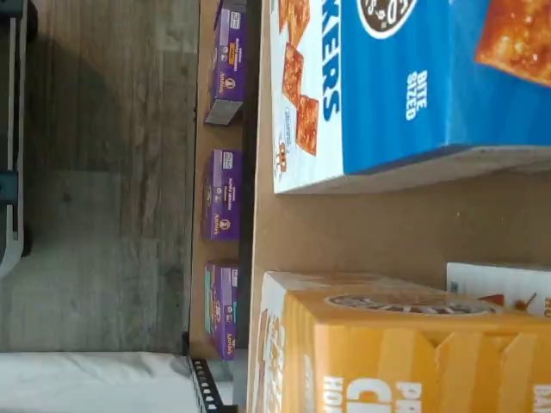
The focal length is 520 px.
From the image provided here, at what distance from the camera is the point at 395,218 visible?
14.03 inches

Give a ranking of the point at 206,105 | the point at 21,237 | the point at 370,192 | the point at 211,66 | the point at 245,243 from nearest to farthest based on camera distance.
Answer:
the point at 370,192
the point at 245,243
the point at 21,237
the point at 211,66
the point at 206,105

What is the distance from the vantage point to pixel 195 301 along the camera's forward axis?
0.969m

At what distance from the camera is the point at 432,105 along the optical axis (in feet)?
0.467

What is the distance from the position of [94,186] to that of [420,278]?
79.0cm

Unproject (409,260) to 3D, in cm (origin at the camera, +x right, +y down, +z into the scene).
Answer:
(8.7, 3.1, 35.8)

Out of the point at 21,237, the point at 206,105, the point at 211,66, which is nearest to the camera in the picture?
the point at 21,237

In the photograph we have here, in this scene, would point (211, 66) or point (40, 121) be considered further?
point (40, 121)

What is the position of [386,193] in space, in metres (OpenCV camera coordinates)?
(0.071, -0.016, 0.356)

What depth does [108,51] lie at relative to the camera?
101.1cm

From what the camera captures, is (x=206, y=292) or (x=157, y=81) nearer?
(x=206, y=292)

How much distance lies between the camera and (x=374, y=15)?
7.20 inches

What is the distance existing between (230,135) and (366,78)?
2.673ft

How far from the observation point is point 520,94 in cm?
13.3

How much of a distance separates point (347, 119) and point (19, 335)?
0.943 m

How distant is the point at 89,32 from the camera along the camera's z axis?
39.53 inches

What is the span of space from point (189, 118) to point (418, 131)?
938 millimetres

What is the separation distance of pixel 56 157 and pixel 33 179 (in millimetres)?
57

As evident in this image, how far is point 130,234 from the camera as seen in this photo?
1010 millimetres

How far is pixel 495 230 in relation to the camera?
1.225 feet

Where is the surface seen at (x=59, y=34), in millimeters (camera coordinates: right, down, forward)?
(-423, -343, 992)
